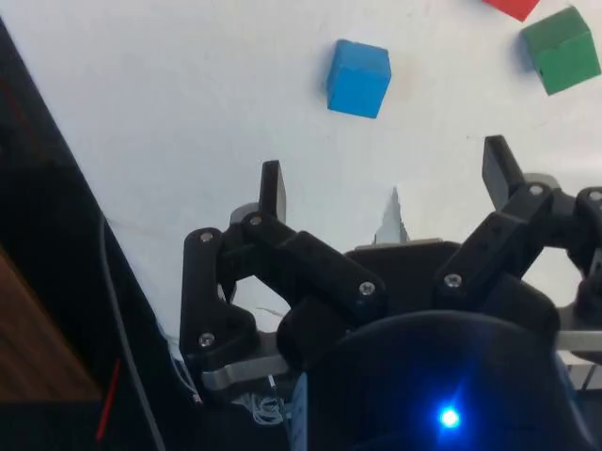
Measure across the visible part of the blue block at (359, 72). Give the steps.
Actual size ≈ 6.7 cm
Opposite edges: (351, 113), (366, 44)
Size in the image = √((366 - 351)² + (113 - 44)²) = 71 px
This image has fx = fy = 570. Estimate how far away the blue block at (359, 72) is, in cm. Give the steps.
Distance = focal length · actual size / size in the image = 570 · 6.7 / 71 = 53.8 cm
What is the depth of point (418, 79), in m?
0.58
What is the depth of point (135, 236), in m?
0.76
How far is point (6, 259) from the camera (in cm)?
85.9
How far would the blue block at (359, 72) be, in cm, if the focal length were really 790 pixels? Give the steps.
Distance = focal length · actual size / size in the image = 790 · 6.7 / 71 = 74.5 cm
